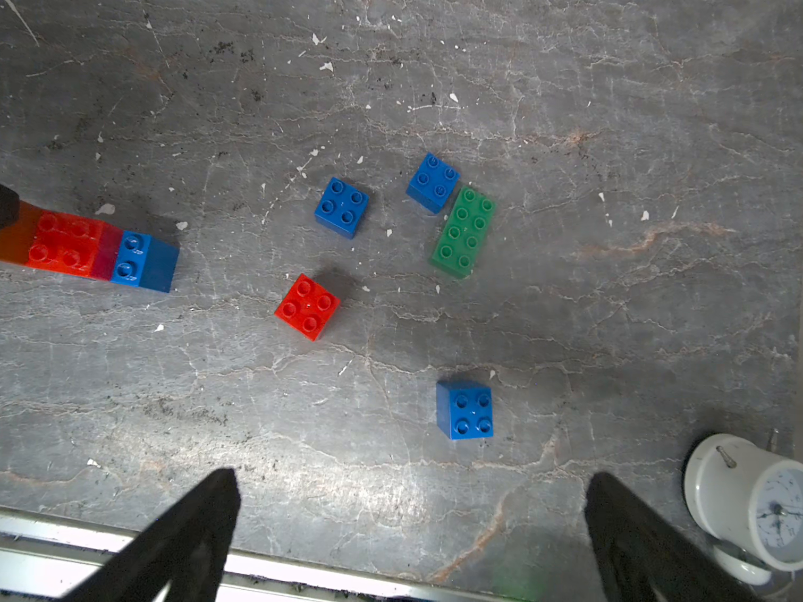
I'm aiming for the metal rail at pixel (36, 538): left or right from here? Left, as far as I can tell.
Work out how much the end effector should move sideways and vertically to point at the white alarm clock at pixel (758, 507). Move 25.6 cm right and 17.3 cm down to align with the white alarm clock at pixel (758, 507).
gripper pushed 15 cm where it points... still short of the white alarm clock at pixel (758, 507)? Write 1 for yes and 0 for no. 0
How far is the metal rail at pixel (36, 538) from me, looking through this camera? I'd say 23.3 cm.
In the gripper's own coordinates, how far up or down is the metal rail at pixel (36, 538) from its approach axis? Should be 15.6 cm down.
